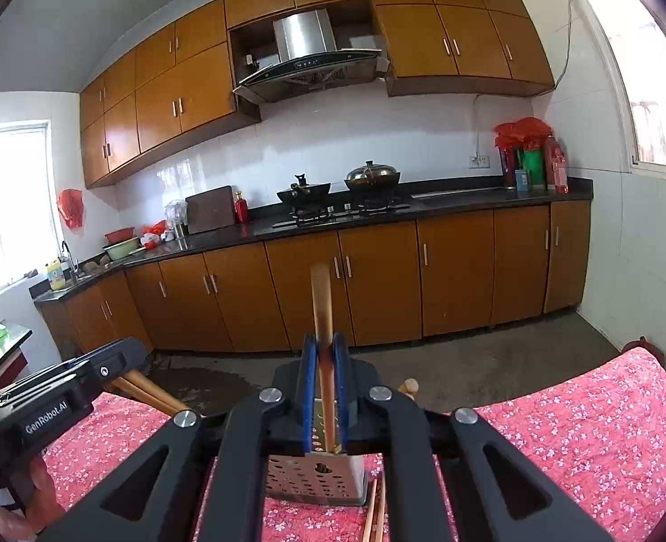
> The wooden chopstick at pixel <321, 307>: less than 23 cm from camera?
Yes
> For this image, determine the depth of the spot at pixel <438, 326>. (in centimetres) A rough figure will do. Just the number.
144
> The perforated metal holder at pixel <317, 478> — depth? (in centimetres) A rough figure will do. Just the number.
21
